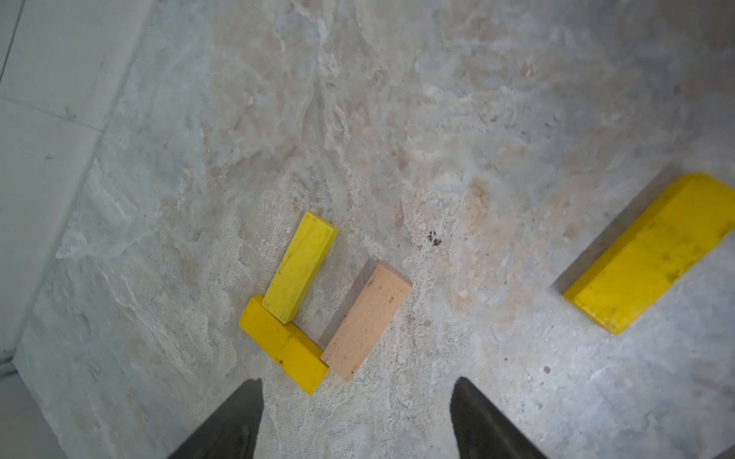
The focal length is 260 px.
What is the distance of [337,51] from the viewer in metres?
0.206

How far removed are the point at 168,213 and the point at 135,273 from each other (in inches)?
3.16

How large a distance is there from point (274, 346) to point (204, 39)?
27.5 centimetres

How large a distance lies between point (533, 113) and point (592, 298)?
114mm

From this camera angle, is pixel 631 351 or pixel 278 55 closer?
pixel 631 351

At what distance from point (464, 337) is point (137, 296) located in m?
0.335

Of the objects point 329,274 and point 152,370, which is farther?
point 152,370

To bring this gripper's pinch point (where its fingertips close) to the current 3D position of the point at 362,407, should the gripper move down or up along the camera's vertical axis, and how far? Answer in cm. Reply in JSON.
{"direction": "down", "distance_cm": 7.7}

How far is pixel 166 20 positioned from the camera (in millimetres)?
257

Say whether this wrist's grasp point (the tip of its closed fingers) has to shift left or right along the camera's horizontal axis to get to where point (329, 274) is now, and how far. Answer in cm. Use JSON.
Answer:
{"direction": "left", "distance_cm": 2.3}

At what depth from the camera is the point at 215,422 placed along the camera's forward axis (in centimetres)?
7.1

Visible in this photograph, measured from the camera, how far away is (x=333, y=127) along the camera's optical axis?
0.209m

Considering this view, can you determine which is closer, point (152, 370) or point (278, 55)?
point (278, 55)

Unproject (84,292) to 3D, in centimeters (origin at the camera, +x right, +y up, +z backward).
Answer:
(-33.3, -5.8, -31.2)

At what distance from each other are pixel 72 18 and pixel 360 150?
0.329m

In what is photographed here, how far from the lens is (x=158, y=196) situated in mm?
269

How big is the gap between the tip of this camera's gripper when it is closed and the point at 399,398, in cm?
12.8

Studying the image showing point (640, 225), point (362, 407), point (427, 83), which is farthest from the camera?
point (362, 407)

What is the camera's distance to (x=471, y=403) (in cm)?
8.0

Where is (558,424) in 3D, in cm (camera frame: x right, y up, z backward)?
(13.4, -11.4, -17.0)

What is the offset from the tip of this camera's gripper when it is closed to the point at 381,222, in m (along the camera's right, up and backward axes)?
(0.019, 0.064, -0.105)

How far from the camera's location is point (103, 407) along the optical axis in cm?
30.9

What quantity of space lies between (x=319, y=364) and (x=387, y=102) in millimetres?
199

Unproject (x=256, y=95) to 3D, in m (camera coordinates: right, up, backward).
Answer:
(-0.090, 0.122, -0.230)

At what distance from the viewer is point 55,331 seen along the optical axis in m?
0.333

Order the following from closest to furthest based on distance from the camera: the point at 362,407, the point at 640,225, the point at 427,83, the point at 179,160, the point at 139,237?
the point at 640,225, the point at 427,83, the point at 362,407, the point at 179,160, the point at 139,237

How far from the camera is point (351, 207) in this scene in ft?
0.678
